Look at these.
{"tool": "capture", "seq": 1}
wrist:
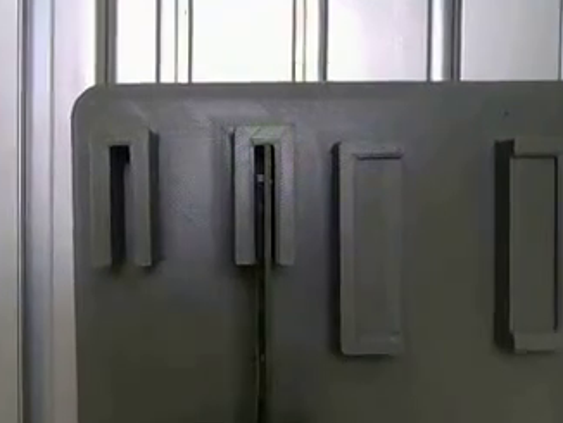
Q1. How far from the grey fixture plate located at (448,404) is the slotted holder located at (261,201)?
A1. approximately 81 millimeters

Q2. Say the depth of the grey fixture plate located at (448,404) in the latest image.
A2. approximately 197 millimeters

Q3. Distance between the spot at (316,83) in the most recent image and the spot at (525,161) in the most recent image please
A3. approximately 61 millimeters

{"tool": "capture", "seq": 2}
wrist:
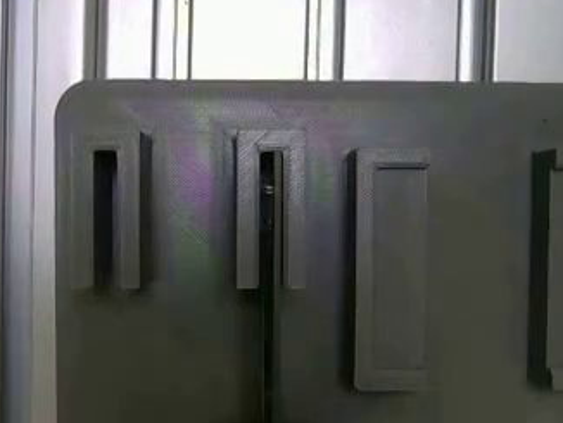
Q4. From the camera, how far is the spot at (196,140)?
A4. approximately 168 millimeters

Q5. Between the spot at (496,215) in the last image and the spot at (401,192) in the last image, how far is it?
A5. approximately 27 millimeters

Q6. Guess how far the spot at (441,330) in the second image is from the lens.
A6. approximately 174 millimeters

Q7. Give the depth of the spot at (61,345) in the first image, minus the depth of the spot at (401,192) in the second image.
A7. 26 millimeters

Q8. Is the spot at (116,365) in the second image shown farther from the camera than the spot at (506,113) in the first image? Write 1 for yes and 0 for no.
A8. 0

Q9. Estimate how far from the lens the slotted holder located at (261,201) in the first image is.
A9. approximately 175 millimeters

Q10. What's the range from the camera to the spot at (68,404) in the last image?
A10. approximately 164 millimeters

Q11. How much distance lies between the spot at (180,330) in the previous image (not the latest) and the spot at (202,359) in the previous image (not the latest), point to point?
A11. approximately 10 millimeters

